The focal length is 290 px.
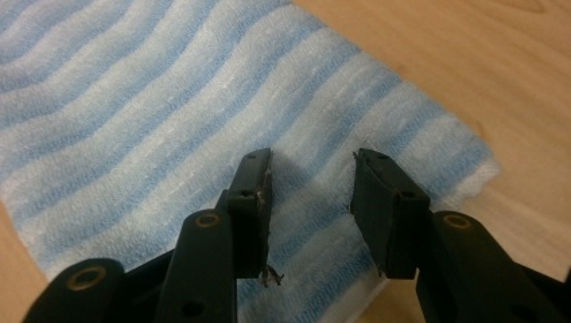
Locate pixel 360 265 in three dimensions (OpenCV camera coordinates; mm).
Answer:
(24, 32, 90)

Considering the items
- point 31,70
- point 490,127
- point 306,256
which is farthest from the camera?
point 31,70

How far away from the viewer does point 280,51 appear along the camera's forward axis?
117 millimetres

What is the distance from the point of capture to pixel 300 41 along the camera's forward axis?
117 mm

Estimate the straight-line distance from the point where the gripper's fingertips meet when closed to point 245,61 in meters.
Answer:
0.056

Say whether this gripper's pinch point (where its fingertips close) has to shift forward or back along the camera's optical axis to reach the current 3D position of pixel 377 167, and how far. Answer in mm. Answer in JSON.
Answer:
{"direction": "back", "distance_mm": 29}

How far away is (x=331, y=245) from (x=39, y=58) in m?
0.160

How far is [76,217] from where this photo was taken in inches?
4.19

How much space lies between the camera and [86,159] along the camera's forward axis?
11.8 cm

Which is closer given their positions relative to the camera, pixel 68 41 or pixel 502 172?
pixel 502 172

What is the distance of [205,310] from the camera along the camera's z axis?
0.048m

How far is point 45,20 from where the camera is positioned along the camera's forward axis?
146mm

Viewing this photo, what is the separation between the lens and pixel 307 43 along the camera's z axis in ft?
0.382

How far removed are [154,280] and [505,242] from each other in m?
0.119

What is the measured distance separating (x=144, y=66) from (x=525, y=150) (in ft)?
0.533

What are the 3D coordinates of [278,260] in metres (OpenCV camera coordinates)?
(-0.002, 0.032, 0.094)

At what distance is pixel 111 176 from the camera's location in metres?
0.114

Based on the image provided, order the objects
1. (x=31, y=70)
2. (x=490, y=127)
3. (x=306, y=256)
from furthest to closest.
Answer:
(x=31, y=70), (x=490, y=127), (x=306, y=256)

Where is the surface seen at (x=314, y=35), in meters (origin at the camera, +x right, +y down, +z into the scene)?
(0.012, -0.051, 0.117)

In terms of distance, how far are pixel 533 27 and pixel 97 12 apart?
20.2 centimetres

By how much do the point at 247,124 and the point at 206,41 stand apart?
0.150 feet

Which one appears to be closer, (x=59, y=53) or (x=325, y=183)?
(x=325, y=183)

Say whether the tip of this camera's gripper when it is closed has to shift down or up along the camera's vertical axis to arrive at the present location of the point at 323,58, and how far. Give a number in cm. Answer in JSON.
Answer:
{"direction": "up", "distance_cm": 4.9}

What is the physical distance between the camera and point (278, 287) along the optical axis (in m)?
0.091

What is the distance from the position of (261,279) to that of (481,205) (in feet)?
0.277

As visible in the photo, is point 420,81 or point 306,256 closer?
point 306,256

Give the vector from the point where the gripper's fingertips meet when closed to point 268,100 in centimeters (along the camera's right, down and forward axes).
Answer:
(-1.5, -3.2, 0.0)
